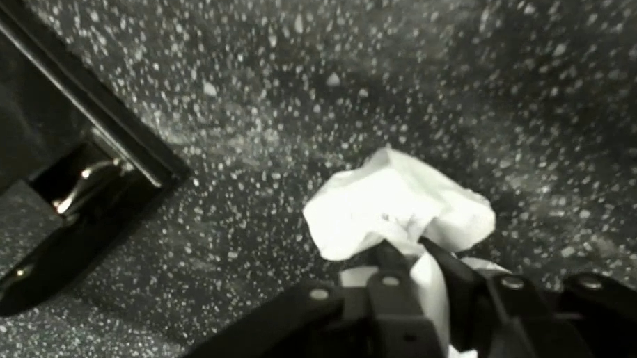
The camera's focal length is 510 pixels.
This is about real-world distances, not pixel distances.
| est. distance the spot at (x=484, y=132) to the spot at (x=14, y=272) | 16.1 centimeters. |
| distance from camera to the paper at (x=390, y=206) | 15.6 centimeters. |
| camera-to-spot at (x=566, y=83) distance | 15.3 centimeters. |
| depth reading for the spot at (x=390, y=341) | 9.6 centimeters. |
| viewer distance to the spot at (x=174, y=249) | 22.6 centimeters. |
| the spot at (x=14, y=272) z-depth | 16.7 centimeters. |
